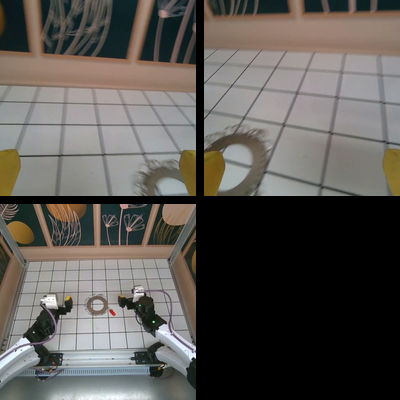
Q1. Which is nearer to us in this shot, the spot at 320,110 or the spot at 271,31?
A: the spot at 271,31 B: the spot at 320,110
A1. B: the spot at 320,110

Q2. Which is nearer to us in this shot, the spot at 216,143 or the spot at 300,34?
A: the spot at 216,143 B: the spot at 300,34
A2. A: the spot at 216,143

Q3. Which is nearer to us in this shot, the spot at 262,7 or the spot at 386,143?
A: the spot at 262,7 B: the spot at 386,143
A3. B: the spot at 386,143

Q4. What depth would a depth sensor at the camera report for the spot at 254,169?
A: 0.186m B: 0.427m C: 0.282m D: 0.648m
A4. C: 0.282m

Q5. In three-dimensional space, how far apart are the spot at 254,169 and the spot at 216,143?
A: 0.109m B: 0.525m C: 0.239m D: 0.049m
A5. A: 0.109m

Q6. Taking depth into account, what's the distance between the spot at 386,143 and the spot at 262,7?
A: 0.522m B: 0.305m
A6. A: 0.522m

